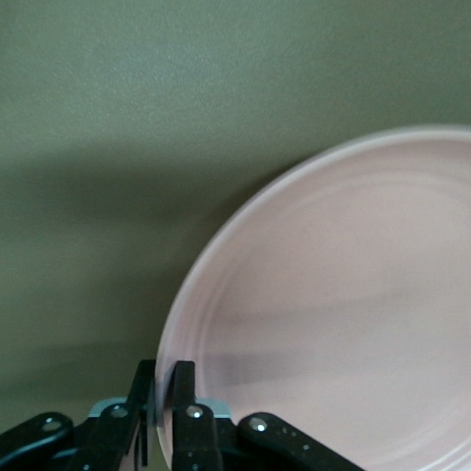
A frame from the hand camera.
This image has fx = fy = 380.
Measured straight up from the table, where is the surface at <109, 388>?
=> The surface at <109, 388> is 0 millimeters above the table.
